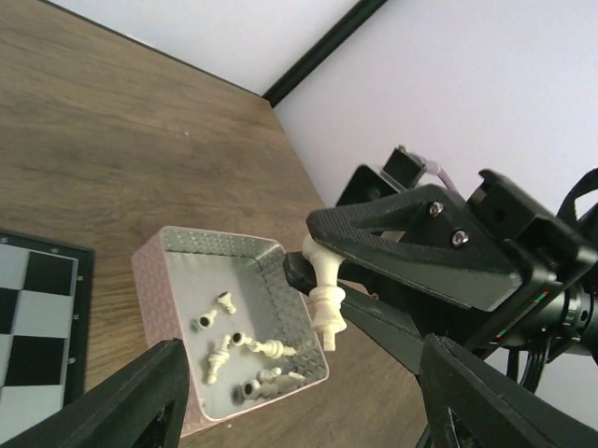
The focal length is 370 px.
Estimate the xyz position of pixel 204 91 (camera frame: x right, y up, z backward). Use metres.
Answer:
(-0.169, 0.234, -0.625)

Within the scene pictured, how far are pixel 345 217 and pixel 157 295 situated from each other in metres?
0.22

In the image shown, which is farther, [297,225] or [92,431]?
[297,225]

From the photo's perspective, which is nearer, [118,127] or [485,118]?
[118,127]

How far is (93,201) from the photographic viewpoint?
0.35 meters

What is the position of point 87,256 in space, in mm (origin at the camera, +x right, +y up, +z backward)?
(-177, -24, -298)

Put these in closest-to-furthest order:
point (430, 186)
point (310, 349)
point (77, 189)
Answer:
point (430, 186) < point (77, 189) < point (310, 349)

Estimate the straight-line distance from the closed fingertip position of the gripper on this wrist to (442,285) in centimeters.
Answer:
6.9

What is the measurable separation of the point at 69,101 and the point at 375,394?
0.54 metres

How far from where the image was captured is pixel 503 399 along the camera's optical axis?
60 mm

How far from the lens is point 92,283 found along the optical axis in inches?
11.36

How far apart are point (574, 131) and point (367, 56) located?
0.40 metres

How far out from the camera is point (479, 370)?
0.234ft

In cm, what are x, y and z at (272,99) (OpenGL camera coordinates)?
(-7.1, 29.8, -85.2)

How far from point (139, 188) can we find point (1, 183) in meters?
0.13

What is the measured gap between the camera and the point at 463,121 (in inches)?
25.98

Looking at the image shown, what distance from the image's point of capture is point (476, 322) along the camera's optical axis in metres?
0.15

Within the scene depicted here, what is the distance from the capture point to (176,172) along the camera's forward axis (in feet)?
1.50

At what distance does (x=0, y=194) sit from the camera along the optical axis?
11.27 inches

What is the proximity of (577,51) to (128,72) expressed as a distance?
26.75 inches

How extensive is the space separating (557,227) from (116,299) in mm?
317

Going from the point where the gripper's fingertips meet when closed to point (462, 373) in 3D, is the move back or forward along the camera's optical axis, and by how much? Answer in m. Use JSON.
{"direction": "back", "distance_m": 0.024}

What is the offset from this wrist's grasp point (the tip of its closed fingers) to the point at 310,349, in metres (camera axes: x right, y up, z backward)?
(0.008, -0.102, -0.313)

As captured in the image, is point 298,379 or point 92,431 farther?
point 298,379

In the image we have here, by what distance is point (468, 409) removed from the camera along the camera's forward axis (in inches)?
2.73

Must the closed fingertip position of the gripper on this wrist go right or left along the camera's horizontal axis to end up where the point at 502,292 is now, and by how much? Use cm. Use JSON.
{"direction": "right", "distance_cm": 7.5}

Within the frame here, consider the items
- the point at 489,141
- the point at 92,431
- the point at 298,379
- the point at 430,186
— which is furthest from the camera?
the point at 489,141
